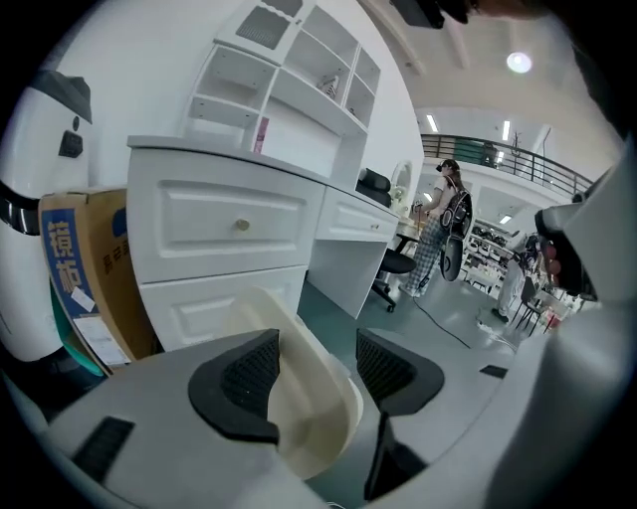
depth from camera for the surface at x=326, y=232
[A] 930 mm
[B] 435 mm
B
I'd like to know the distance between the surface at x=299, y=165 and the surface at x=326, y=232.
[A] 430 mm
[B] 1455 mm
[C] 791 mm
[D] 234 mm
C
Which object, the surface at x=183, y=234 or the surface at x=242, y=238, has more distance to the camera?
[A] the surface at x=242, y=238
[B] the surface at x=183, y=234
A
